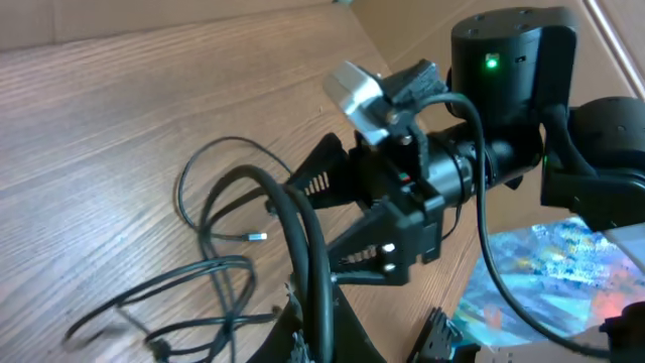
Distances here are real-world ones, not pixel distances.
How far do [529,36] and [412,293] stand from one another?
609 mm

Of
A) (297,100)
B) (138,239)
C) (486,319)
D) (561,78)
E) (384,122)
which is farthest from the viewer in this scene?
(486,319)

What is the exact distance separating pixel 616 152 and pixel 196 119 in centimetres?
51.7

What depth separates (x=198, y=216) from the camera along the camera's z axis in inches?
18.93

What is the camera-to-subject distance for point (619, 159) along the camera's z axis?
197mm

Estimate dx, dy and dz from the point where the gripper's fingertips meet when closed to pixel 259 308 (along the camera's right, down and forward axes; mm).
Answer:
(-95, 155, 394)

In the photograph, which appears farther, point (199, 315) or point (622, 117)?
point (199, 315)

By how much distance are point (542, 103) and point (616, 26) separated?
665 mm

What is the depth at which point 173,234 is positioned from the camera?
45.3 centimetres

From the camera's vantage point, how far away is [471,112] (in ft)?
0.697

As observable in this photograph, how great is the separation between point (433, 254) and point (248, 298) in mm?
342

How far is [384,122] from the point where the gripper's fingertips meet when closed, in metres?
0.110

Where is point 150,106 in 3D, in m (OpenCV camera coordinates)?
(-0.263, -0.115, 0.495)

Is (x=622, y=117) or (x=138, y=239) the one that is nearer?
(x=622, y=117)

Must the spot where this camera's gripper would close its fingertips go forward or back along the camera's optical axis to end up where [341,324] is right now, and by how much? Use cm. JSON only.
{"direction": "back", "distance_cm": 2.6}

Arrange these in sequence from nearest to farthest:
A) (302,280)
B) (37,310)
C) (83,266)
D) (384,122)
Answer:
(302,280) → (384,122) → (37,310) → (83,266)

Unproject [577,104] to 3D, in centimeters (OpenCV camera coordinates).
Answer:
(57.5, -17.6, 73.2)

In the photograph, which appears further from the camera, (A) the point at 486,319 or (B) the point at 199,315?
(A) the point at 486,319

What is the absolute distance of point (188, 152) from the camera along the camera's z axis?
506 mm

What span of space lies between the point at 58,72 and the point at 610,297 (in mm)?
1349

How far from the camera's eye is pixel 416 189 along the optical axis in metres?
0.205

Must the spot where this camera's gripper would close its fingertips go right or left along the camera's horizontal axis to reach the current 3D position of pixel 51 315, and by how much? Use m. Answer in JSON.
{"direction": "left", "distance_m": 0.293}

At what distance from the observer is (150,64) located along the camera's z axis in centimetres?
51.6

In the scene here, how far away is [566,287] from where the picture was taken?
0.980m

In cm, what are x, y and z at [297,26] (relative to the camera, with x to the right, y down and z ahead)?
(-6.1, -36.6, 76.8)

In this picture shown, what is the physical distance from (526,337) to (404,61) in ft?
3.419

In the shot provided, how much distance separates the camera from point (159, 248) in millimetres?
436
